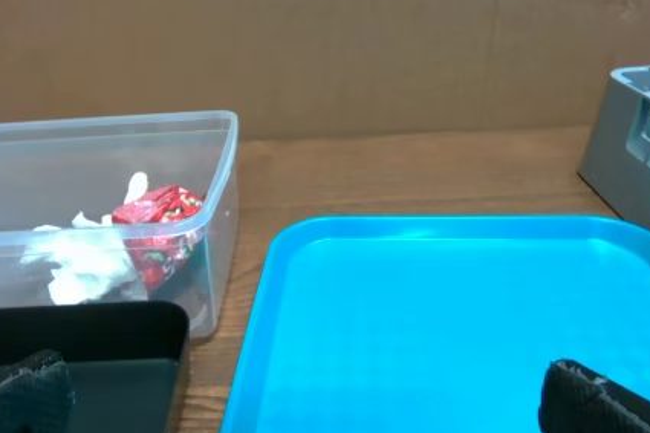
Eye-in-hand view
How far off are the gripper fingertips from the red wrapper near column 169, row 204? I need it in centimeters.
approximately 29.5 centimeters

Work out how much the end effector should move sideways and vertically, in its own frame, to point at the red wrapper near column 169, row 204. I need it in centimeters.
10.3 centimeters to the left / 9.1 centimeters down

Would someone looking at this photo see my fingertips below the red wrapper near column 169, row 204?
yes

